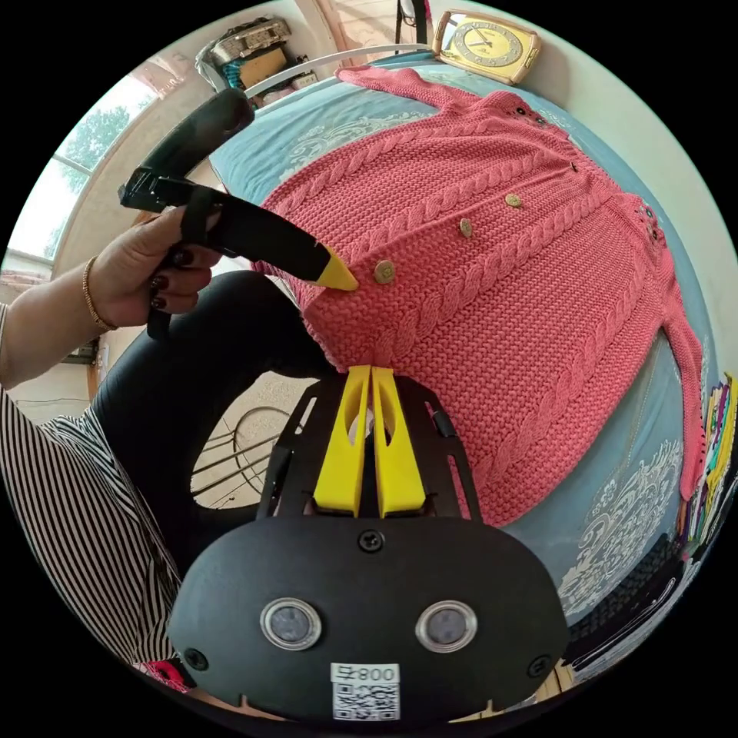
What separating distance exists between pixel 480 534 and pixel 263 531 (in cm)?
5.8

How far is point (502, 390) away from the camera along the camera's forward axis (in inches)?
5.18

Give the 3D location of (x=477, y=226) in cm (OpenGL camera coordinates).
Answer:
(8.6, 12.0, -13.7)

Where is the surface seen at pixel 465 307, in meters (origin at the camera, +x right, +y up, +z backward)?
(0.069, 0.050, -0.145)

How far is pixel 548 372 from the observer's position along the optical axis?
0.128 metres

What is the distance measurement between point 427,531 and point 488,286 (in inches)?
6.41

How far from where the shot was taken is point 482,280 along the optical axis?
0.141 meters

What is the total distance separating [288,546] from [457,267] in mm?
179

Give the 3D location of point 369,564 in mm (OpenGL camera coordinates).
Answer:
(-1, -45, -39)

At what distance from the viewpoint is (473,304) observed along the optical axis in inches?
5.64

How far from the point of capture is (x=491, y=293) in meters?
0.143

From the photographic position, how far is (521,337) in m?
0.132

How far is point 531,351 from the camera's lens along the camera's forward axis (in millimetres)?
131

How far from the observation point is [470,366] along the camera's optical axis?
0.447ft

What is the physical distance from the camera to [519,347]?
0.132 metres

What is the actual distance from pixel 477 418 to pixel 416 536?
0.106m
